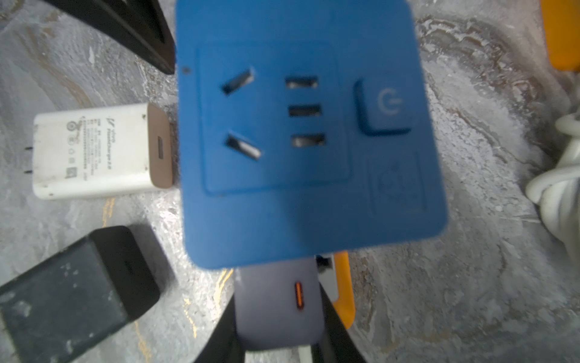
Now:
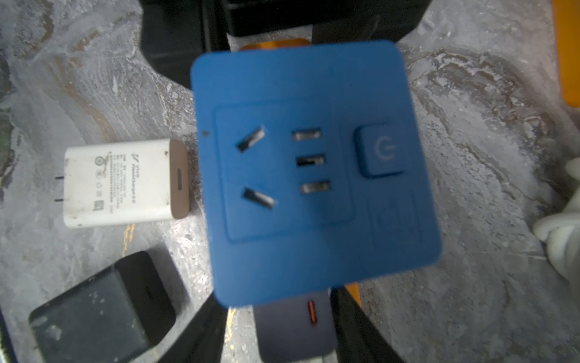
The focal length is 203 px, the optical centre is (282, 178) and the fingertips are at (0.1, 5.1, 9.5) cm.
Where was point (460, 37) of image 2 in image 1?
[446, 4]
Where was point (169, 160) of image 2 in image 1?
[147, 123]
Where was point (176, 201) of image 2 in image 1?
[156, 168]
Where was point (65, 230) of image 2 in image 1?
[39, 207]
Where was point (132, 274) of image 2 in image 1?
[109, 245]
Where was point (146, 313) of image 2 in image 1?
[125, 286]
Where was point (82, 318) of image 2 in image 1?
[53, 293]
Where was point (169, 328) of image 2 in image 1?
[151, 305]
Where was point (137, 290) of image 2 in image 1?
[115, 263]
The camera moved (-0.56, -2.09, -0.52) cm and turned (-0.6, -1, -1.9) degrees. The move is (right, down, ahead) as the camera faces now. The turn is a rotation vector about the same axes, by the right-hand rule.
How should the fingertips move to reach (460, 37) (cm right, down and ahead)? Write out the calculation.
Same point in image 1: (446, 4)
Lens distortion: small
Corrected for the turn = (446, 4) rotated by (0.6, 1, 1.9) degrees = (459, 3)
Shift in y = 3 − 37 = -34 px
Pixels from centre = 3 − 178 = -175 px
Depth = (focal length × move down − pixels from centre × move ahead) / shift = (203 × (-2.09) − (-175) × (-0.52)) / (-34) = (-424.27 − 91) / (-34) = -515.27 / (-34) = 15.2 cm
Right of the camera ≈ 13.4 cm
Down from the camera ≈ -9.9 cm
Offset = (right, down, depth) − fingertips = (13.4, -9.9, 15.2) − (0.1, 5.1, 9.5) = (13.3, -15.0, 5.7) cm
Between the fingers? no
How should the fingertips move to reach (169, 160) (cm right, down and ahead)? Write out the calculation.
Same point in image 1: (147, 123)
Lens distortion: small
Corrected for the turn = (147, 123) rotated by (0.6, 1, 1.9) degrees = (154, 117)
Shift in y = 117 − 160 = -43 px
Pixels from centre = 117 − 178 = -61 px
Depth = (focal length × move down − pixels from centre × move ahead) / shift = (203 × (-2.09) − (-61) × (-0.52)) / (-43) = (-424.27 − 31.72) / (-43) = -455.99 / (-43) = 10.6 cm
Right of the camera = (x − centre x) × depth / focal length = (169 − 282) × 10.6 / 203 = -5.9 cm
Down from the camera = (y − centre y) × depth / focal length = (160 − 178) × 10.6 / 203 = -0.9 cm
Offset = (right, down, depth) − fingertips = (-5.9, -0.9, 10.6) − (0.1, 5.1, 9.5) = (-6.0, -6.0, 1.1) cm
Between the fingers? no
